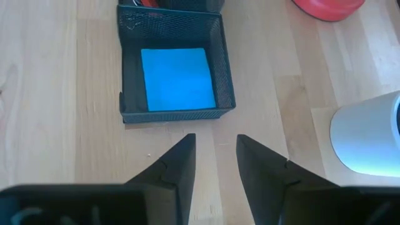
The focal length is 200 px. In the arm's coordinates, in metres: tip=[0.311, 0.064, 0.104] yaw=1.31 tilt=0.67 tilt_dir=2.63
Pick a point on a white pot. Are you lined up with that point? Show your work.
White pot: pixel (369, 141)
Spot straight below the gripper: (187, 159)
Error right in the image ≈ 0.198 m
Error up in the image ≈ 0.021 m
Image right, in the arm's axes = (cos(yaw), sin(yaw)) = (cos(1.31), sin(1.31)) = (0.258, 0.966)
Image up, in the arm's axes = (-sin(yaw), cos(yaw)) = (-0.966, 0.258)
Move = error right · image right + error up · image up = 0.198 · (0.258, 0.966) + 0.021 · (-0.966, 0.258) = (0.031, 0.197) m
New position = tip + move = (0.311, 0.064) + (0.031, 0.197) = (0.342, 0.261) m
Distance to move = √(0.031² + 0.197²) = 0.199 m
Lined up (within 0.02 m)? 0.199 ≥ 0.02, so no
